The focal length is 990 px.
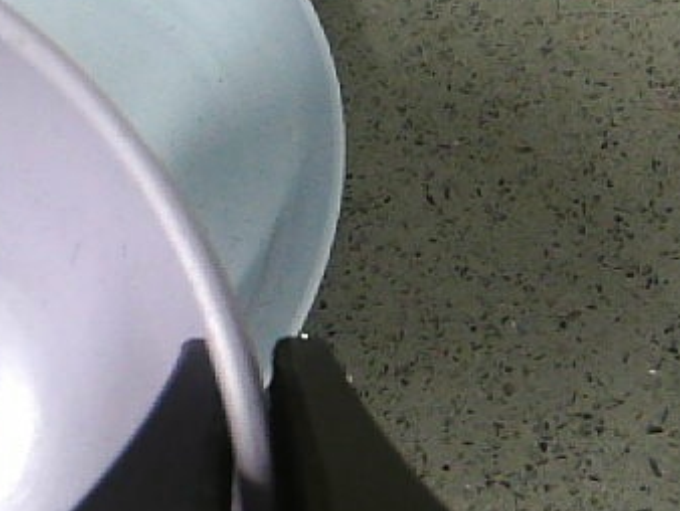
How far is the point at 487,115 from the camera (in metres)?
0.286

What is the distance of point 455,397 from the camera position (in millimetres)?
260

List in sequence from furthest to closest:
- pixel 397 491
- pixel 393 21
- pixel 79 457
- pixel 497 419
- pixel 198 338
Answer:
pixel 393 21, pixel 497 419, pixel 79 457, pixel 198 338, pixel 397 491

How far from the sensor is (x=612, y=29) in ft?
0.953

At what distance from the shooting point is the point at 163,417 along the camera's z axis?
9.5cm

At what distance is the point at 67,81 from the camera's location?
11.4 cm

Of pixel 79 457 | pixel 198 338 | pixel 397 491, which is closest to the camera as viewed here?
pixel 397 491

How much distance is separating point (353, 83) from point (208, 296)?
0.197 metres

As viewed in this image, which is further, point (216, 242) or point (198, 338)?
point (216, 242)

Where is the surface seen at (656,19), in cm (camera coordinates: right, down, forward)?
(9.1, -6.8, 29.0)

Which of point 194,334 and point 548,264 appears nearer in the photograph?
point 194,334

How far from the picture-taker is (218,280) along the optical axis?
10.7 cm

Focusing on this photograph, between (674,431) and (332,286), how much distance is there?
0.297 feet

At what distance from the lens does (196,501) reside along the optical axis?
82 mm

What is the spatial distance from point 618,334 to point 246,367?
176mm

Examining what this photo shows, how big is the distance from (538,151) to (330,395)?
19.1cm

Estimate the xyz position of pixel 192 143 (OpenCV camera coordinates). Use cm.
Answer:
(-4.3, -3.2, 28.4)

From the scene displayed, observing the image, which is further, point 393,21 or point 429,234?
point 393,21

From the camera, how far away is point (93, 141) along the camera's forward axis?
0.130 m

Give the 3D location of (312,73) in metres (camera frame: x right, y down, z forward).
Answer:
(-0.007, -0.049, 0.267)

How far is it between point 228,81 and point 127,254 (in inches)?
6.17

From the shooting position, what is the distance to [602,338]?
0.261 meters

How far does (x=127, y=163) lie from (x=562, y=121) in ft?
0.635
